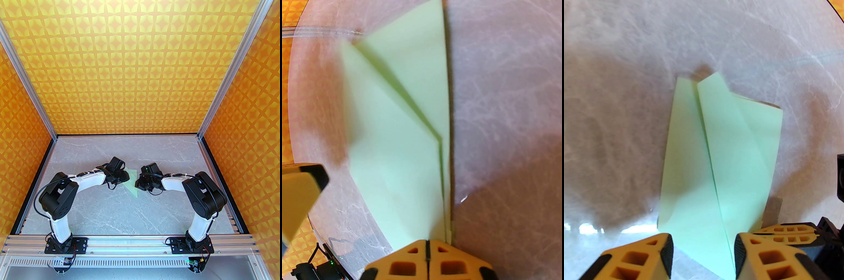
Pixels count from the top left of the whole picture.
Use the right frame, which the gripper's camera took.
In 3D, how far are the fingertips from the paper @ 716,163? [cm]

The paper @ 716,163 is 5.0 cm away.

